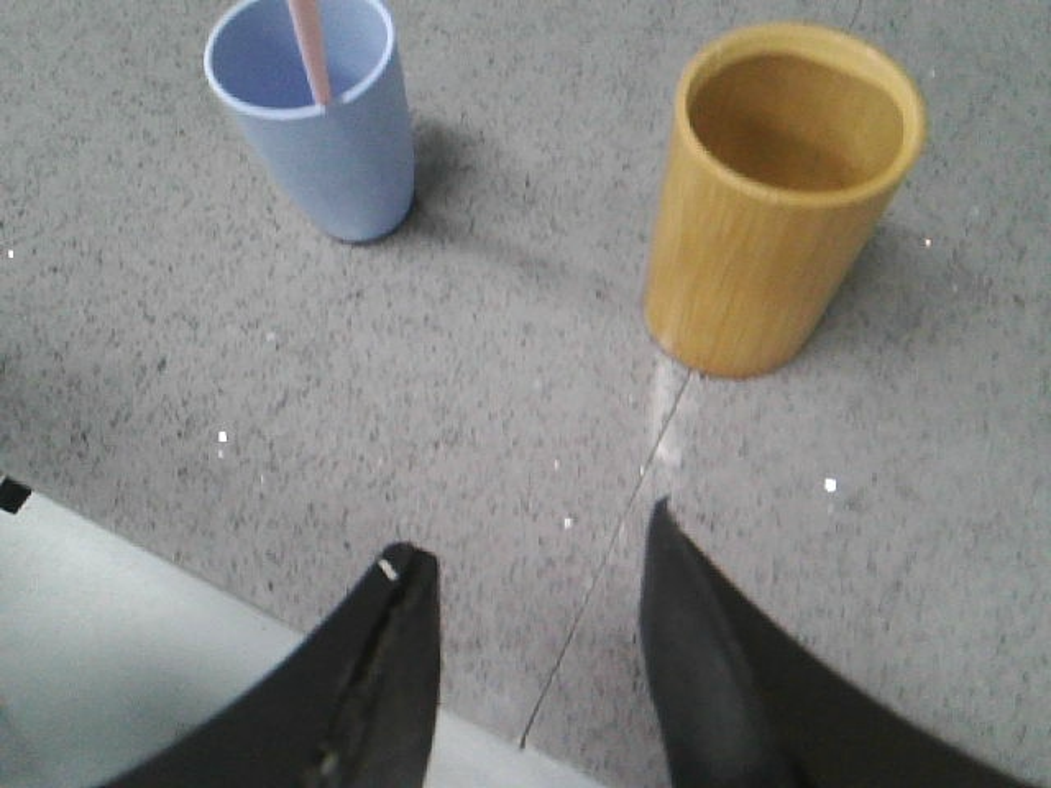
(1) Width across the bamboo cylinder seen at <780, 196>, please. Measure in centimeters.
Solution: roughly 8.1 cm
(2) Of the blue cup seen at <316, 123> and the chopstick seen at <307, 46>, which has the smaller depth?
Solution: the chopstick
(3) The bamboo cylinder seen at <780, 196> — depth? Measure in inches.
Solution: roughly 10.1 in
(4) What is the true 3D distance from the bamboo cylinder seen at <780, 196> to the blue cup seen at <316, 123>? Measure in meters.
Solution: roughly 0.180 m
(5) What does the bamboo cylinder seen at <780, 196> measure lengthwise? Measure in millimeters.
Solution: roughly 144 mm
